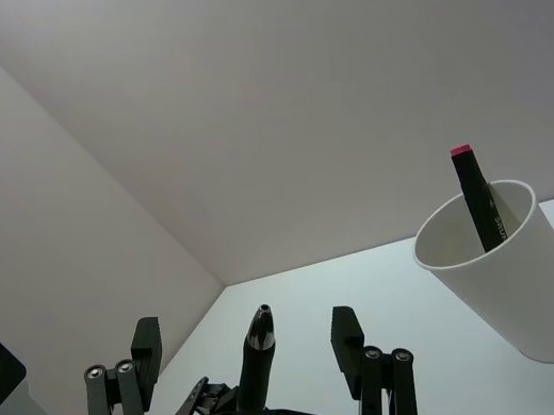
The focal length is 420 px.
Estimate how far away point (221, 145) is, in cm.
64.0
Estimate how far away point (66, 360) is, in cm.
72.9
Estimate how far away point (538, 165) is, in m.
0.40
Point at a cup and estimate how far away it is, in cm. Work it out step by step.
Position in the image: (505, 287)
Opposite edges: (479, 315), (553, 229)
Apparent span = sqrt((553 - 479)**2 + (315 - 229)**2) = 113 px
Physical span ~ 7.5 cm
Depth = focal length * physical span / apparent span = 420 * 7.5 / 113 = 27.9 cm
